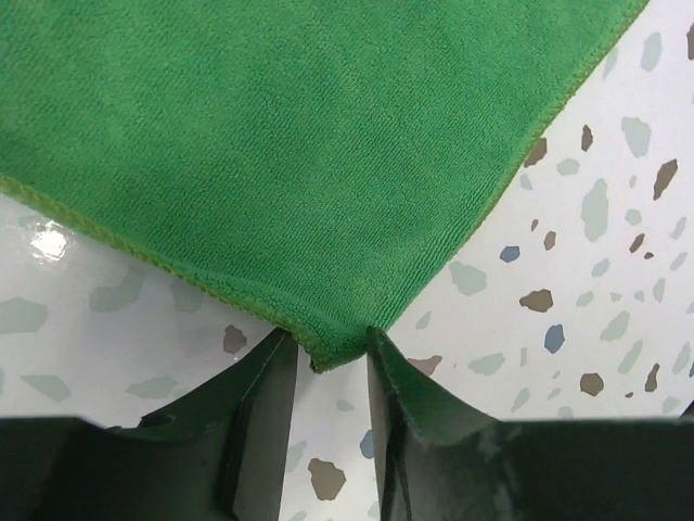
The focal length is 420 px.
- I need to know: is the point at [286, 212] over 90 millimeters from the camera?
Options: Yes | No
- Yes
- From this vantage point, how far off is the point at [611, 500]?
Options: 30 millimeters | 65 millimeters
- 30 millimeters
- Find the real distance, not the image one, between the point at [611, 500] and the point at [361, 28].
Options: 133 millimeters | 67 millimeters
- 133 millimeters
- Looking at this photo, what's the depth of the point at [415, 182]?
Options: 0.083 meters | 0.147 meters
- 0.147 meters
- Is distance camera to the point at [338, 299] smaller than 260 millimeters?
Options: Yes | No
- Yes
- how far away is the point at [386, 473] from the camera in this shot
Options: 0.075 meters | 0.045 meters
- 0.075 meters
